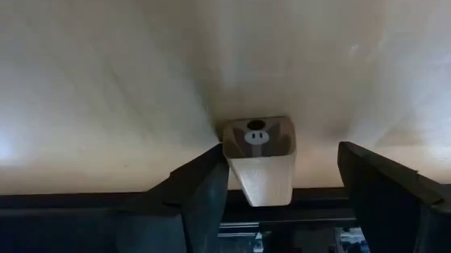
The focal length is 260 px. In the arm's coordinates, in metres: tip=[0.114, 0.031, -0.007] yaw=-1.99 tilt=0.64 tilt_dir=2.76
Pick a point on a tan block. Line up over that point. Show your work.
Tan block: at (260, 160)
Spot straight below the gripper: (284, 153)
Error right in the image ≈ -0.011 m
Error up in the image ≈ 0.014 m, after correcting for the viewing angle (in raw pixels, the point is below the landing spot)
Image right, in the arm's axes = (cos(yaw), sin(yaw)) = (cos(-1.99), sin(-1.99)) = (-0.407, -0.913)
Image up, in the arm's axes = (-sin(yaw), cos(yaw)) = (0.913, -0.407)
Move = error right × image right + error up × image up = -0.011 × (-0.407, -0.913) + 0.014 × (0.913, -0.407) = (0.017, 0.004) m
Target = tip + move = (0.114, 0.031) + (0.017, 0.004) = (0.131, 0.035) m
Distance to move = √(0.017² + 0.004²) = 0.017 m
Lined up before moving (within 0.02 m)? 0.017 < 0.02, so yes
